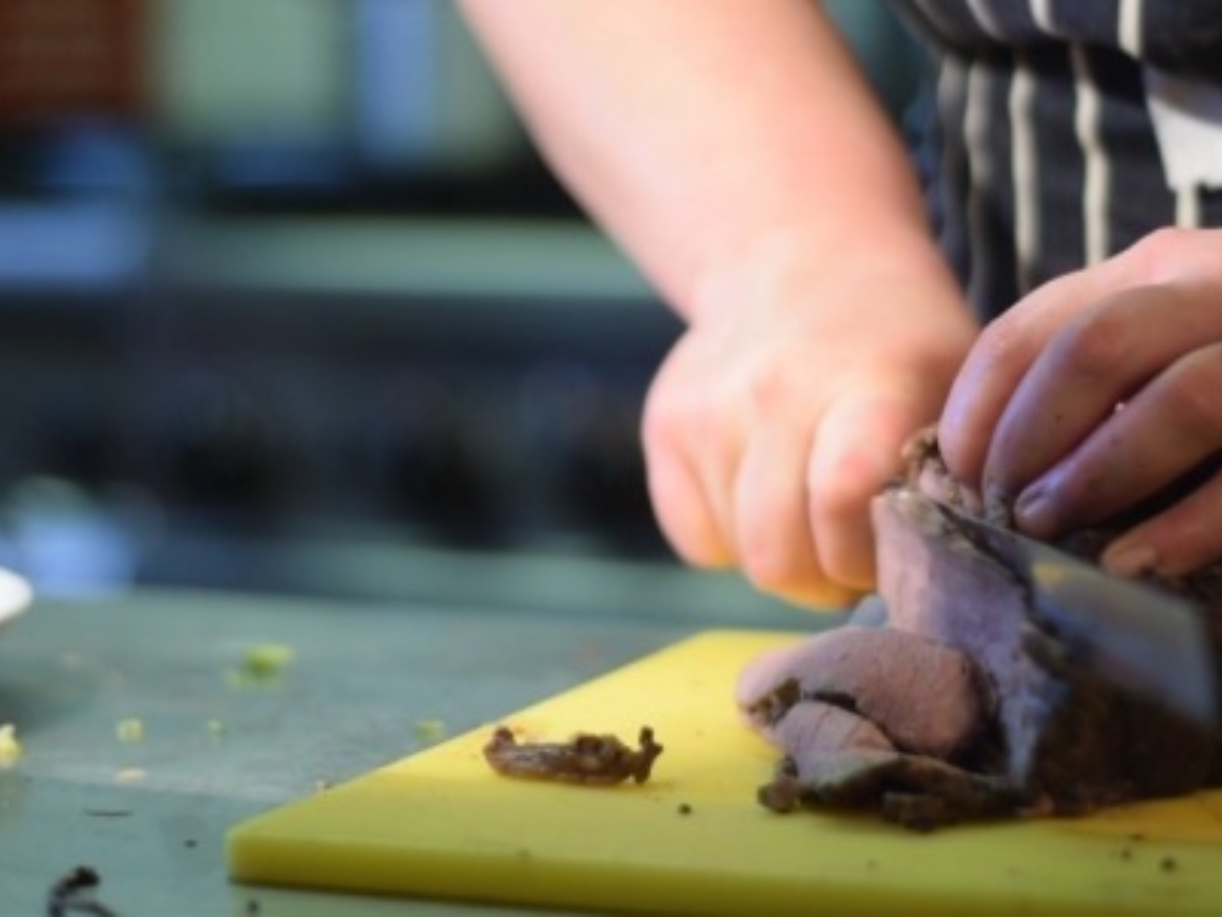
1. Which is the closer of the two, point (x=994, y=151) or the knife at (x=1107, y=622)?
The knife at (x=1107, y=622)
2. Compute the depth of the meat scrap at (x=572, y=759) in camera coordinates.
~1.70m
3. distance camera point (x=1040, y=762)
~1.64m
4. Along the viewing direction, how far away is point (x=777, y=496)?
~2.02m
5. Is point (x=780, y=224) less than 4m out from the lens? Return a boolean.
True
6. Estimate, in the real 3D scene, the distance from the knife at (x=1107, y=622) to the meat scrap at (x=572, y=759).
~0.26m
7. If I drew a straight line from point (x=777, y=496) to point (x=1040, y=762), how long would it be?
~0.40m
